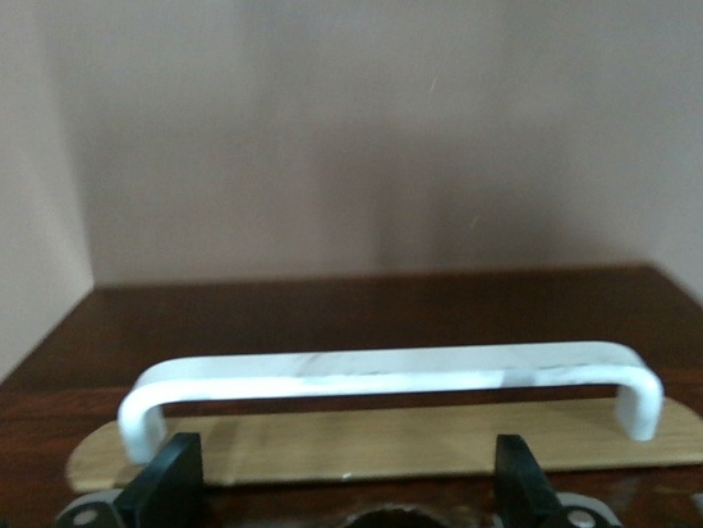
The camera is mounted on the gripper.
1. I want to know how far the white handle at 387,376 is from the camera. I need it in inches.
About 5.7in
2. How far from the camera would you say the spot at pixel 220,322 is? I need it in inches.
About 10.8in
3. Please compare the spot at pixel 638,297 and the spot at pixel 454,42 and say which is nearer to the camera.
The spot at pixel 454,42
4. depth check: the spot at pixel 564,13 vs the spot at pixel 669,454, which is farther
The spot at pixel 564,13
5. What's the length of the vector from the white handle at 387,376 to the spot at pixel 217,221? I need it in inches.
About 7.0in
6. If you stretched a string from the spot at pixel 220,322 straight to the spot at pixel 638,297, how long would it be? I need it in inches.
About 9.5in
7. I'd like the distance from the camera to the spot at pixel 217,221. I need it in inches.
About 11.4in
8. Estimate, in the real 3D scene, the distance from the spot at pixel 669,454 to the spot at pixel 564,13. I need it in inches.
About 8.0in
